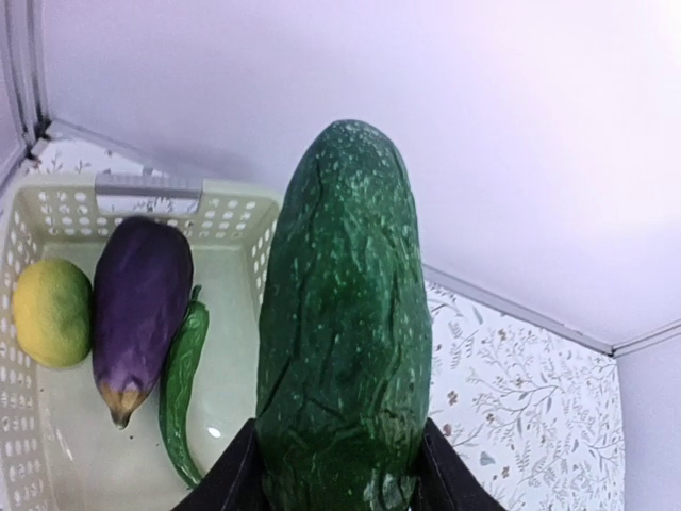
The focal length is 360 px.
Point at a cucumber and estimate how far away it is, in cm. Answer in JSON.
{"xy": [344, 364], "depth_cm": 6.9}
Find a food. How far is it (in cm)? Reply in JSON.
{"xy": [53, 295], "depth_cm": 17.5}
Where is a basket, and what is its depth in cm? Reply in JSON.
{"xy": [67, 460], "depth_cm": 18.3}
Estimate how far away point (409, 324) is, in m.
0.074
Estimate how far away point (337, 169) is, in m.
0.078
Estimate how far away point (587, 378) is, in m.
0.564
